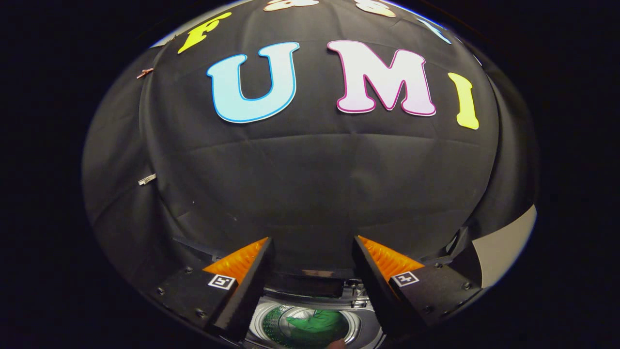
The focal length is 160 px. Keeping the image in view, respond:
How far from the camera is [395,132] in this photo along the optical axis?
17.20 inches

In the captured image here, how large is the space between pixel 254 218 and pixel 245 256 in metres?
0.531

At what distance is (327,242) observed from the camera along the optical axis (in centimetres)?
64.7

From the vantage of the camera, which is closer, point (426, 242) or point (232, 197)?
point (232, 197)

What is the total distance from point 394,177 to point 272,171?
0.416 metres

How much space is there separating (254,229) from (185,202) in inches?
16.10

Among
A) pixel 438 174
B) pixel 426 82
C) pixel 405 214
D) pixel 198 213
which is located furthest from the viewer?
pixel 198 213

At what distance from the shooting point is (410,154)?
1.532ft

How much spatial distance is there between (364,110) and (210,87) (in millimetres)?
527

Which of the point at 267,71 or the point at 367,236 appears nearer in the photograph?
the point at 267,71

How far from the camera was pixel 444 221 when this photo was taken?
1.952 ft

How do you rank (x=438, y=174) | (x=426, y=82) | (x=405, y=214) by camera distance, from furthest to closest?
(x=405, y=214)
(x=438, y=174)
(x=426, y=82)

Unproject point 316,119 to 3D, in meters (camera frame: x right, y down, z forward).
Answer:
(0.005, -0.206, 0.432)

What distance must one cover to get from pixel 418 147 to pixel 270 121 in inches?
19.51

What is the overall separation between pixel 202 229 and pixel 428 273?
0.958 meters

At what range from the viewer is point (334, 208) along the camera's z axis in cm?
56.5

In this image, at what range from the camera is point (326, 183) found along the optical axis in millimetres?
523

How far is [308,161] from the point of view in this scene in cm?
49.0

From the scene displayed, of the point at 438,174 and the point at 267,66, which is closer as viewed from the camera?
the point at 267,66

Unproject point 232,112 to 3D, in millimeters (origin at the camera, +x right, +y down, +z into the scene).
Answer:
(-260, -251, 413)

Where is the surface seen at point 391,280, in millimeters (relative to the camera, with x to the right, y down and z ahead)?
(47, 70, 69)

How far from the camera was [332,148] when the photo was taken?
471 millimetres

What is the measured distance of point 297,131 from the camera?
1.471ft
